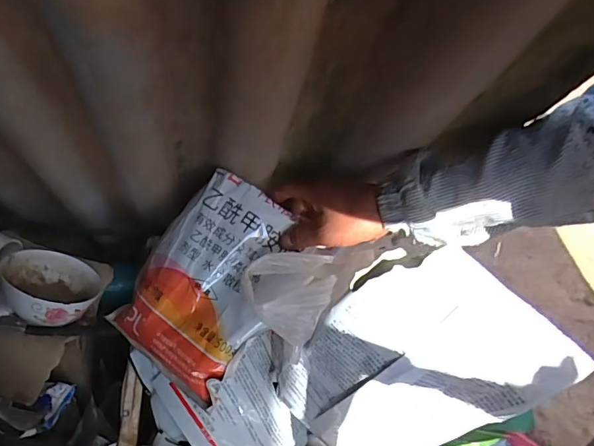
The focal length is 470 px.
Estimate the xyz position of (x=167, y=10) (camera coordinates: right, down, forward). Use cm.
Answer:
(-9.8, -15.4, 35.7)

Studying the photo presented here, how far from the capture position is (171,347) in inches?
18.80

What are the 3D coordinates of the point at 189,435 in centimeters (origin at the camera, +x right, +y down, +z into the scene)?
(-11.4, 22.6, 46.6)

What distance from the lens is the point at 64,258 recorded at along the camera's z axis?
60.4 cm

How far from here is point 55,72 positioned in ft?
1.458

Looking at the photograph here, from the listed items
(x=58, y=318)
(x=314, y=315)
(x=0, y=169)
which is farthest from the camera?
(x=0, y=169)

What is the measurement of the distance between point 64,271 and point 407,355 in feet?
1.525

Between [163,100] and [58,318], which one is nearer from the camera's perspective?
[163,100]

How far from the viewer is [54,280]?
0.601 meters

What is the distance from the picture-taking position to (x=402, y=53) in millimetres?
368

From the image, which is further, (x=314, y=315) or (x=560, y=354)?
(x=314, y=315)

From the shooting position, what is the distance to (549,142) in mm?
410

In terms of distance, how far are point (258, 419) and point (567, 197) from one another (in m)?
0.357

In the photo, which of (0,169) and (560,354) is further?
(0,169)

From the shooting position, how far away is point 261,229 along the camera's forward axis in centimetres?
51.8

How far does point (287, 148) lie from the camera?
1.774 feet

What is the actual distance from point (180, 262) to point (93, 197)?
277 millimetres

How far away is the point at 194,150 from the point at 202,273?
15.6cm

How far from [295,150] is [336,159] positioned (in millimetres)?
46

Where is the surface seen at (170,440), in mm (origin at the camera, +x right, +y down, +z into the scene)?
(-142, 245, 488)

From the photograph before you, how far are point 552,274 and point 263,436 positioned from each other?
0.882 m

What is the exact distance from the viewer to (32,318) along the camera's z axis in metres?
0.508

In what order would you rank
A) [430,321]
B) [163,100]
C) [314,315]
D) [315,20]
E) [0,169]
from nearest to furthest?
[315,20], [430,321], [314,315], [163,100], [0,169]
